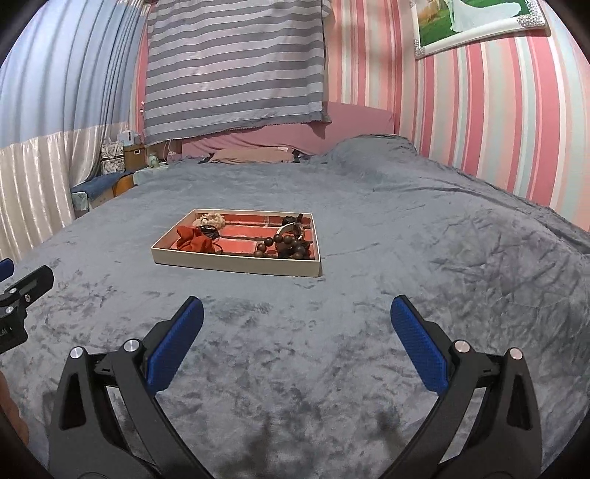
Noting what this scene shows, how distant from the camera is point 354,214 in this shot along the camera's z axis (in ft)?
2.261

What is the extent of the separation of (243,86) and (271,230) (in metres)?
1.708

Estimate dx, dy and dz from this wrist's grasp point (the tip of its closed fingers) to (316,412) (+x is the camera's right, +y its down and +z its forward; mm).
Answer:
(21, 145, 51)

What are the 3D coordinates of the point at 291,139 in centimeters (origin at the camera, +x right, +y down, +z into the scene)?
(-2.8, -83.5, 187.6)

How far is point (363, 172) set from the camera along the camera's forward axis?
1095 millimetres

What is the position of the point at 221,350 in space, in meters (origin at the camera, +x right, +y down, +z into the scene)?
(-0.090, 0.142, 0.244)

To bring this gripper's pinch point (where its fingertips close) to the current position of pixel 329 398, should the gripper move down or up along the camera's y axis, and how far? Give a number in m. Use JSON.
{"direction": "down", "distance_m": 0.139}

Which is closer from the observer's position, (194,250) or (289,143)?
(194,250)

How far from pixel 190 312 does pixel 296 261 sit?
0.984ft

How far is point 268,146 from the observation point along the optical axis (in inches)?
74.23

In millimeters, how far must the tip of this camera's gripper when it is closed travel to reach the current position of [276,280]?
262

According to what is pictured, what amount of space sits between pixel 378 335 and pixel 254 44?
2.213 meters

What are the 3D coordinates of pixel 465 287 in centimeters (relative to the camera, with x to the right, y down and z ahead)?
(31.2, 9.6, 32.3)

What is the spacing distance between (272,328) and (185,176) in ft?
3.780

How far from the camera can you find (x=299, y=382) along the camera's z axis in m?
0.215

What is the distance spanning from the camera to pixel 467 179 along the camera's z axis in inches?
34.55

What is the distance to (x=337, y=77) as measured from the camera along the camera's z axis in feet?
5.783

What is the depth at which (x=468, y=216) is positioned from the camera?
0.458 m

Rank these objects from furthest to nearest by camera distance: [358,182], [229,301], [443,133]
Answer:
[443,133] → [358,182] → [229,301]

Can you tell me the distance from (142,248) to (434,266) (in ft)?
2.087

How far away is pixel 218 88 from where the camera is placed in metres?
1.633

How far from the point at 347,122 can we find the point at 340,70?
0.569m

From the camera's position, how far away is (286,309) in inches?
12.82

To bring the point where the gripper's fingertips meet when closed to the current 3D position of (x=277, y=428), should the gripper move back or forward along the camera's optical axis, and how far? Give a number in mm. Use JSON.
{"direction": "forward", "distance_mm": 32}

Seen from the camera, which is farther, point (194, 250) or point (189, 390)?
point (194, 250)

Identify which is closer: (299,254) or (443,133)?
(299,254)

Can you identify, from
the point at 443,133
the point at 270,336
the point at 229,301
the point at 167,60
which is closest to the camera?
the point at 270,336
